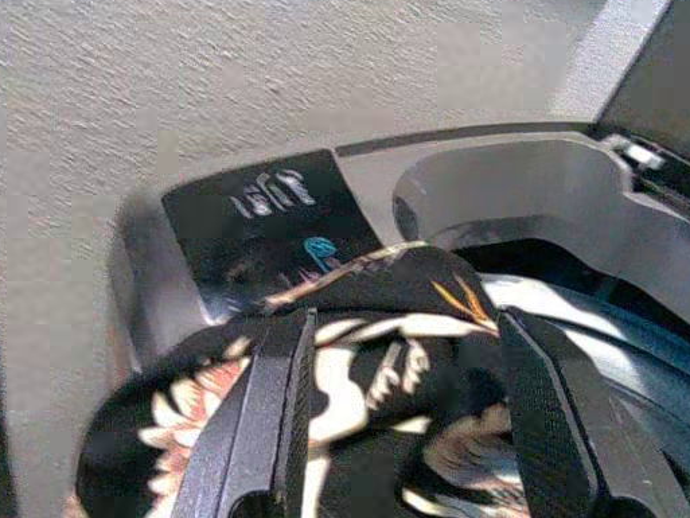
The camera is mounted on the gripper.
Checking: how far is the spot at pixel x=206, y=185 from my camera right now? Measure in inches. 11.2 in
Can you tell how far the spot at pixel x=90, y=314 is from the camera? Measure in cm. 47.0 cm
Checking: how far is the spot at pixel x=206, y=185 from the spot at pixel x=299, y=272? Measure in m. 0.083 m
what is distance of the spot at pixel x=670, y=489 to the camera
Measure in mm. 69 mm
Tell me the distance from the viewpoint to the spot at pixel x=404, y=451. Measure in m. 0.152 m
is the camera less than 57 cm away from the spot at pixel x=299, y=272 yes
